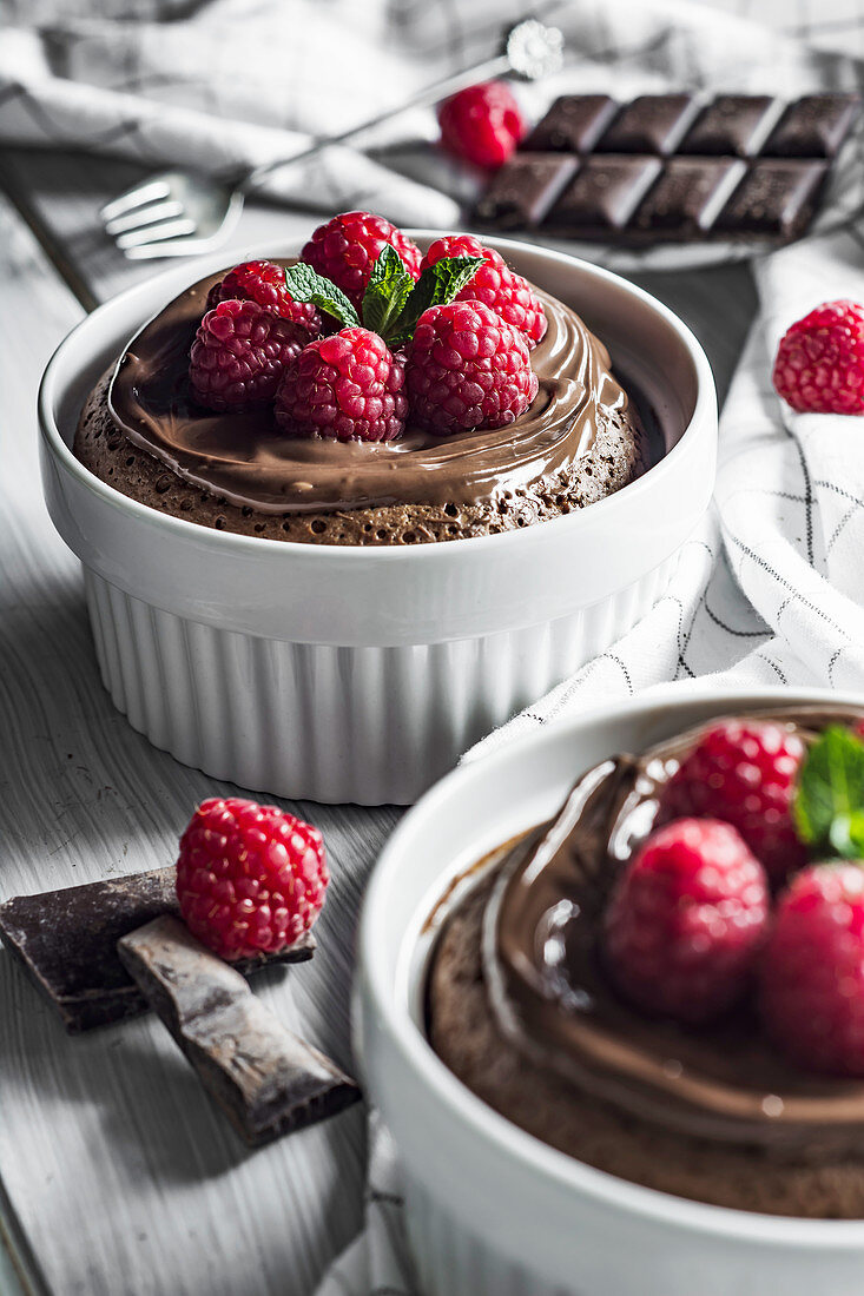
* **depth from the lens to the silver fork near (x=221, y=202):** 44.0 centimeters
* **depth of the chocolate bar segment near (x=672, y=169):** 43.0 centimeters
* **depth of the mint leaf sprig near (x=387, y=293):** 30.1 centimeters
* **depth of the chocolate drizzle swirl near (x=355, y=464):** 28.8 centimeters
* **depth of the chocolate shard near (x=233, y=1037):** 25.3 centimeters
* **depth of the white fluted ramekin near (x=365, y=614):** 28.1 centimeters
